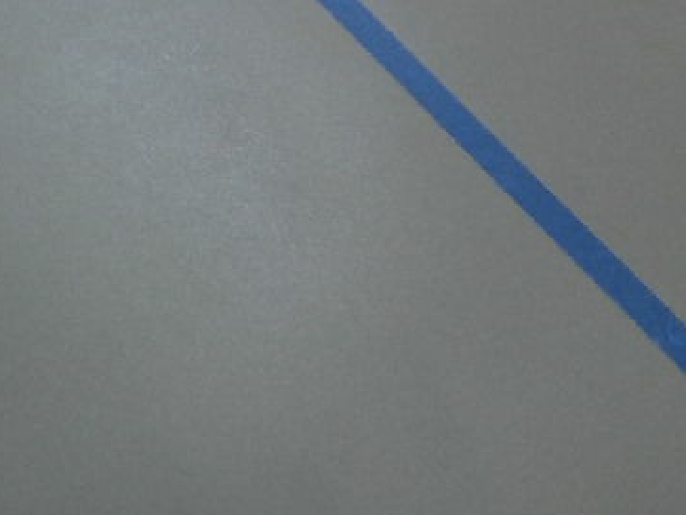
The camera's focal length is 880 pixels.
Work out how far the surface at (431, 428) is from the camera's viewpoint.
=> 24.2cm
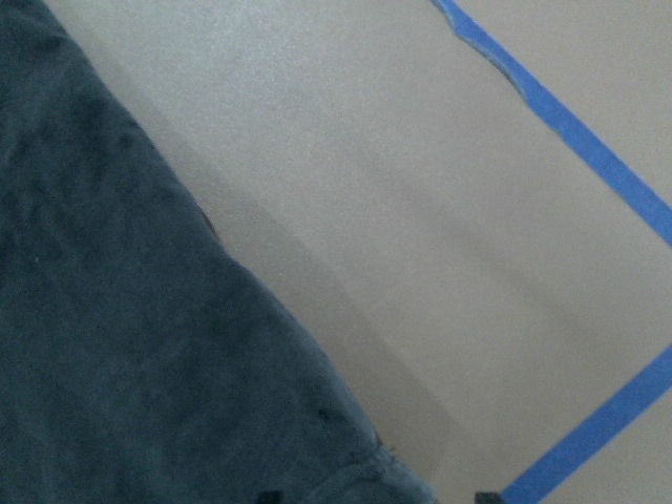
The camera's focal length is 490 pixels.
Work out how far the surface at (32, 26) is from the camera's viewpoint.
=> 21.3cm
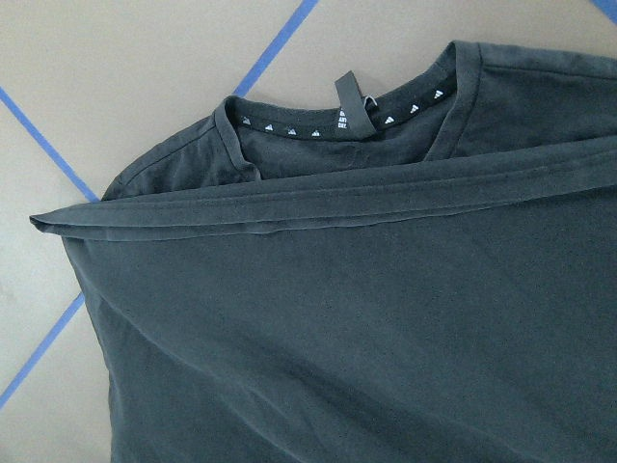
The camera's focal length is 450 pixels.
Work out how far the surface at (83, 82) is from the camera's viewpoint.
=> 42.2cm
